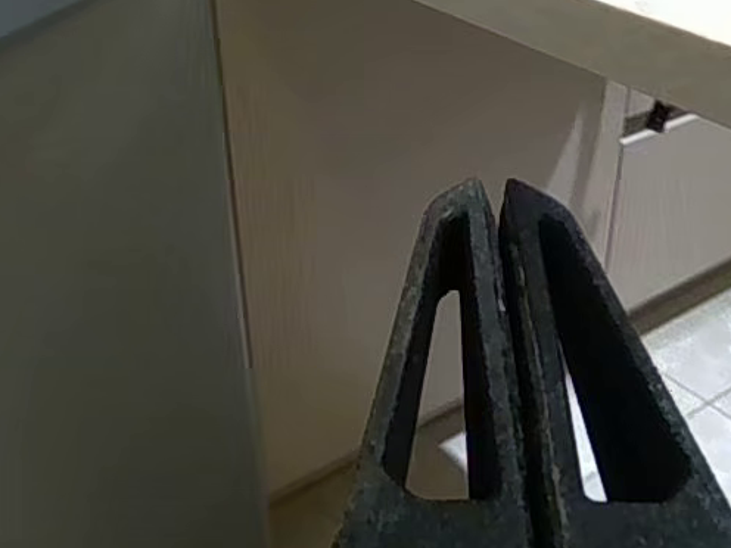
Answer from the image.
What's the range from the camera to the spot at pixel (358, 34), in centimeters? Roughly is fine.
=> 99 centimeters.
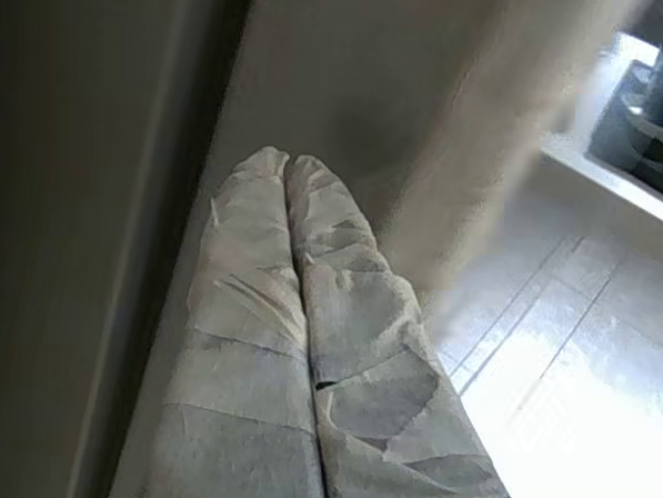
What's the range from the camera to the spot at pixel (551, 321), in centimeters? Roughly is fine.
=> 195 centimeters.
